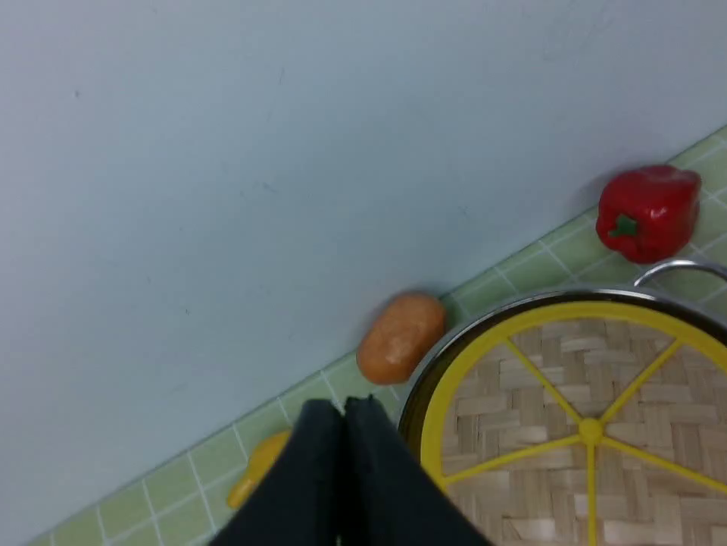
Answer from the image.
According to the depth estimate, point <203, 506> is 56.2 cm from the camera.
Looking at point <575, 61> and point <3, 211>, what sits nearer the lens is point <3, 211>.
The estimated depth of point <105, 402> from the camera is 46.3 cm.
